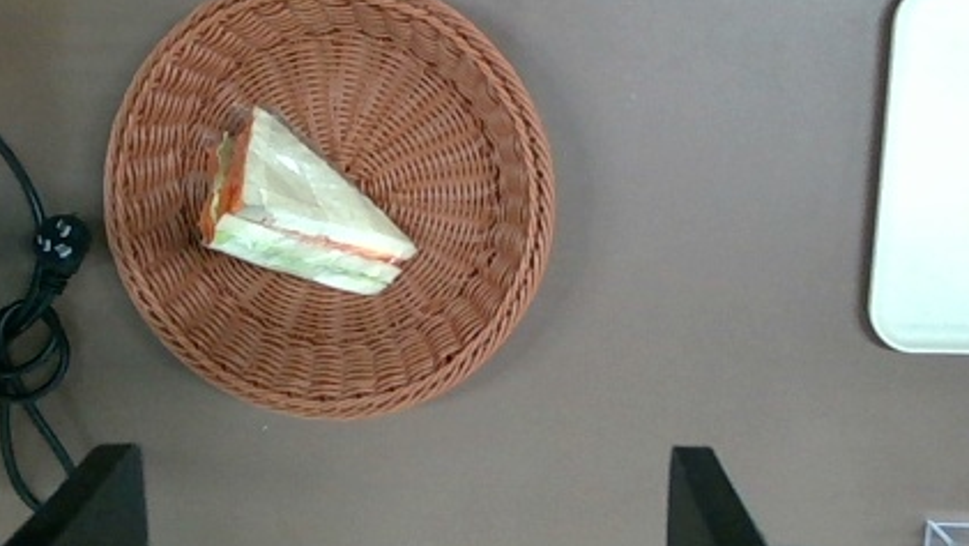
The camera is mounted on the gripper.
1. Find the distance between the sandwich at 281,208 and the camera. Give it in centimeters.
51.7 cm.
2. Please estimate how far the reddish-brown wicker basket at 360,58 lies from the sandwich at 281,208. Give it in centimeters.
13.4 cm.
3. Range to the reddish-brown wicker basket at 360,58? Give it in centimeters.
60.2 cm.
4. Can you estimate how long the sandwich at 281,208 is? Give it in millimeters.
135 mm.
